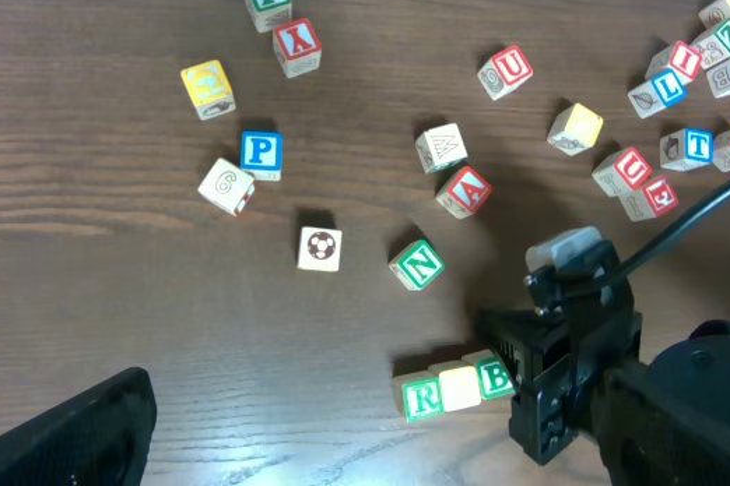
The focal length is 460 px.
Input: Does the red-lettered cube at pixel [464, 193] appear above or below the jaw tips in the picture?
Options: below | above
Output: above
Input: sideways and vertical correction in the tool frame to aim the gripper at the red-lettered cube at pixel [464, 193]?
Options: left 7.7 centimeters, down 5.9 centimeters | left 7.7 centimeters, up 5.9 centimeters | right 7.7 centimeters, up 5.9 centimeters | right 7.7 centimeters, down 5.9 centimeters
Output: right 7.7 centimeters, down 5.9 centimeters
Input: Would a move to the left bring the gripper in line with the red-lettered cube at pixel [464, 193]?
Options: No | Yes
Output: No
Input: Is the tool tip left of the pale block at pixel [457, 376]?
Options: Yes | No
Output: Yes
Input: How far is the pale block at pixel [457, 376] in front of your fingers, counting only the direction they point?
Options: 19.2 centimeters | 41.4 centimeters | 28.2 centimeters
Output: 19.2 centimeters
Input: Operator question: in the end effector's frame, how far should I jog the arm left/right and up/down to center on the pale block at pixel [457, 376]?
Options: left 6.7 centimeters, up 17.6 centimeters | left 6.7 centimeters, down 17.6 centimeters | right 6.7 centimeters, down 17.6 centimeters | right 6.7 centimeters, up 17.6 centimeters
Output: right 6.7 centimeters, down 17.6 centimeters
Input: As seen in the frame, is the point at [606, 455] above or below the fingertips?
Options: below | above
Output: below
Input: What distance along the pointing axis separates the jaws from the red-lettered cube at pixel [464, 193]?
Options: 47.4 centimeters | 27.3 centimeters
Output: 27.3 centimeters
